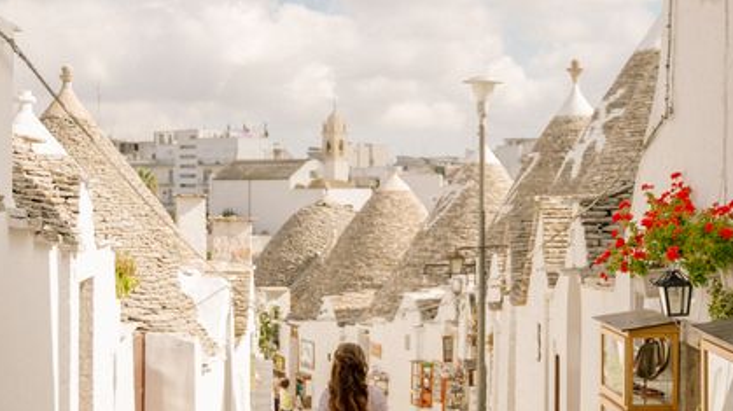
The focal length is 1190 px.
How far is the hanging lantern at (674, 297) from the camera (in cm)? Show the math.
Edge pixels: (674, 268), (674, 320)
True size ~ 27.6 cm
Size in the image = 320 - 268 = 52 px
Distance = focal length * true size / size in the image = 1190 * 27.6 / 52 = 631.6 cm
